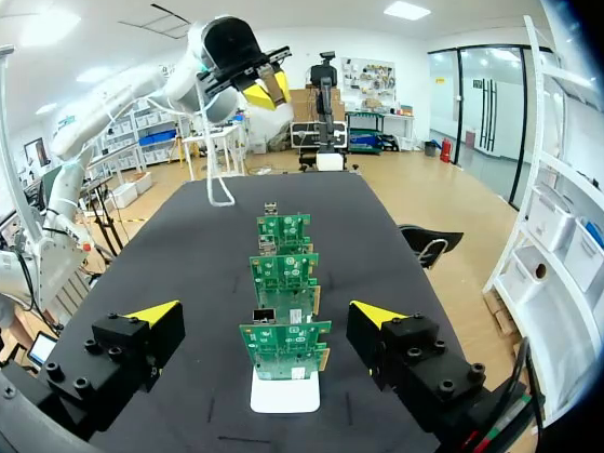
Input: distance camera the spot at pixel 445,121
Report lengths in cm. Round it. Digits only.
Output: 359
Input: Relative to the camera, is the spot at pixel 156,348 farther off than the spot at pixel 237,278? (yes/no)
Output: no
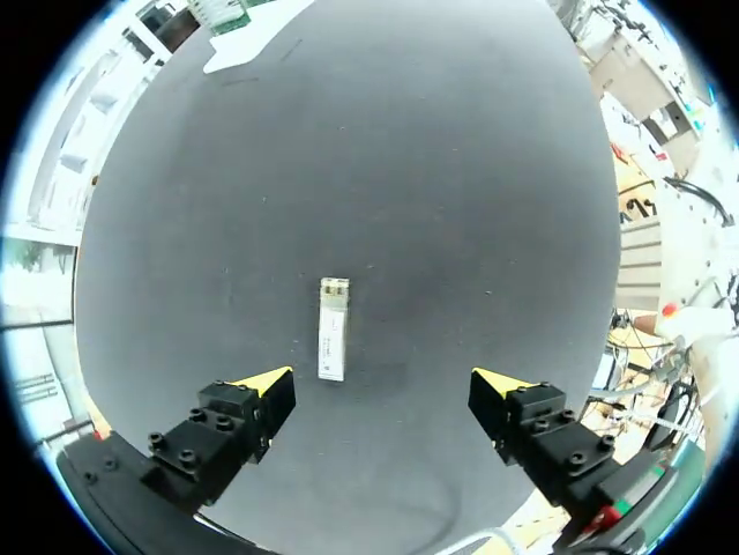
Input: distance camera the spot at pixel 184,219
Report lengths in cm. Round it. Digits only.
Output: 14
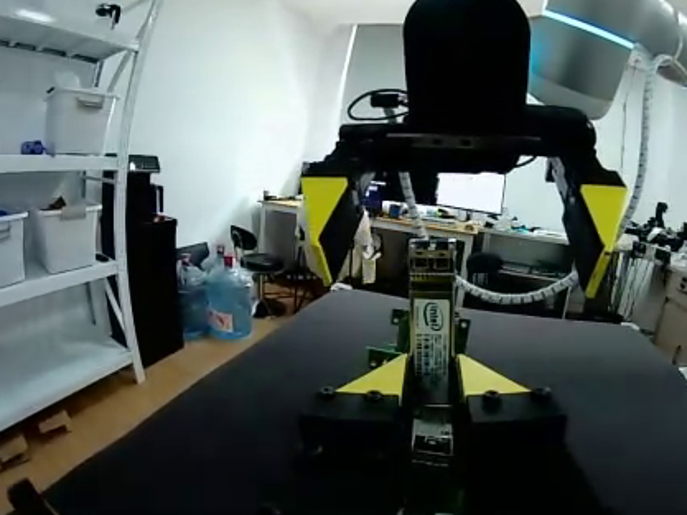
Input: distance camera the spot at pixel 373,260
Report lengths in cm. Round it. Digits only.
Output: 236
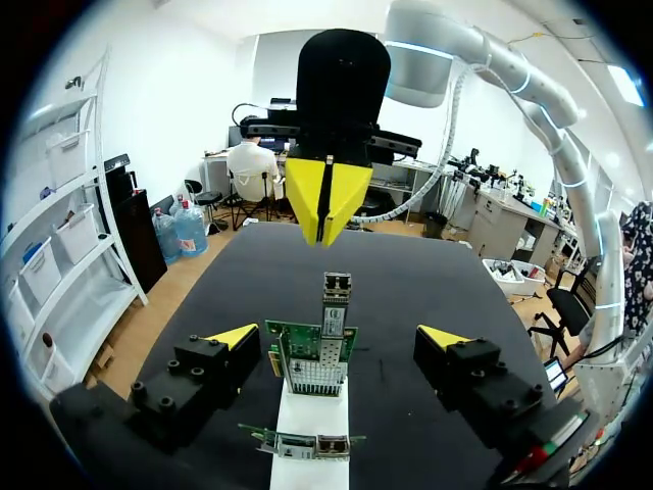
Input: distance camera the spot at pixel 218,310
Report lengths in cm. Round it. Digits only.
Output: 31
